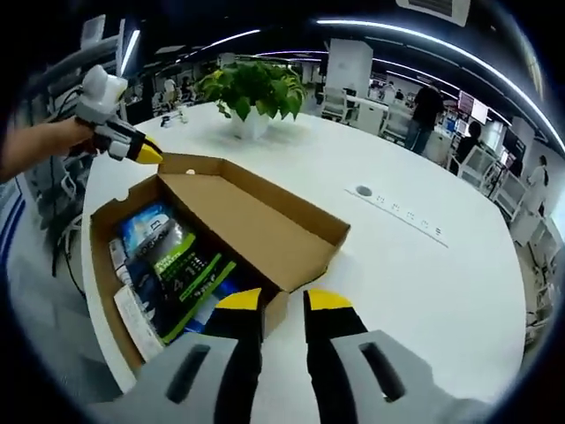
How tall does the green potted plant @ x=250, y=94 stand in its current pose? It's 25.9 cm tall.
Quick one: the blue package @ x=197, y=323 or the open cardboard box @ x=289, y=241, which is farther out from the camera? I think the open cardboard box.
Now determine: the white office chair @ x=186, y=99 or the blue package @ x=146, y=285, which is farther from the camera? The white office chair, it's more distant.
